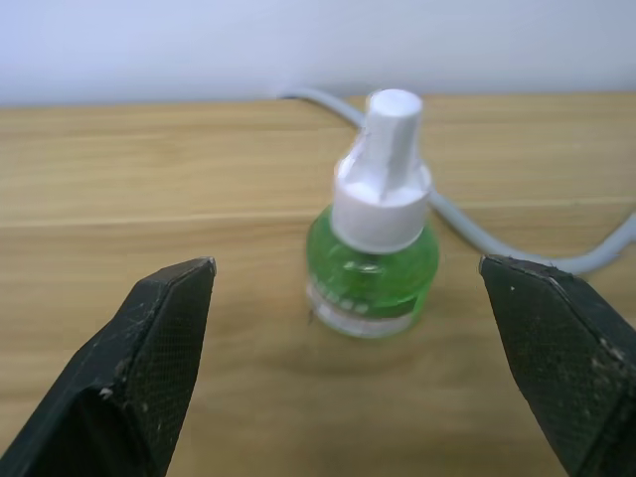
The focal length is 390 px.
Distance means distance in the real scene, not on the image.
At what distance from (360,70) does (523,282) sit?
206 mm

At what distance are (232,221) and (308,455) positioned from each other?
111mm

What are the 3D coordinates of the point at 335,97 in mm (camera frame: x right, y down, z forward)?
(13, -86, 247)

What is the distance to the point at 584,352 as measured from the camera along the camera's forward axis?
0.06m

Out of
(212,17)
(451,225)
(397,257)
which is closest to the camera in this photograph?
(397,257)

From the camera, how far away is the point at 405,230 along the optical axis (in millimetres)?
107

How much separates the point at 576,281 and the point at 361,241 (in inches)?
2.05

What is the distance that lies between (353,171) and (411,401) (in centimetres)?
6.8

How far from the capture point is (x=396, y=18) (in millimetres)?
231

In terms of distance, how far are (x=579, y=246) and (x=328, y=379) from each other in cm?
12.2

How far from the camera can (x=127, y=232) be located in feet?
0.59

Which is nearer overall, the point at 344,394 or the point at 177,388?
the point at 177,388

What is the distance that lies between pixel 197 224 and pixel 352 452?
0.398ft

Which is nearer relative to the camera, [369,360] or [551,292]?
[551,292]

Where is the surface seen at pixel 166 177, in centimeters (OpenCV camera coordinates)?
(-7.8, -3.0, 20.6)

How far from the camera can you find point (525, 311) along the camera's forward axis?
0.265 ft

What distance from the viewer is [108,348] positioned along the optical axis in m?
0.06

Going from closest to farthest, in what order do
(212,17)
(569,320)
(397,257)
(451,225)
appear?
(569,320) < (397,257) < (451,225) < (212,17)

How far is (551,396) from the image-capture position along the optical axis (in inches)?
2.81

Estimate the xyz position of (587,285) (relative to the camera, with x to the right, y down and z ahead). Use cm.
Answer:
(5.2, 1.0, 7.4)

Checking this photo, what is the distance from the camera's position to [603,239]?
0.17m

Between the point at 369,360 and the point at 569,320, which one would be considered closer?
the point at 569,320

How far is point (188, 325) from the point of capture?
0.08m
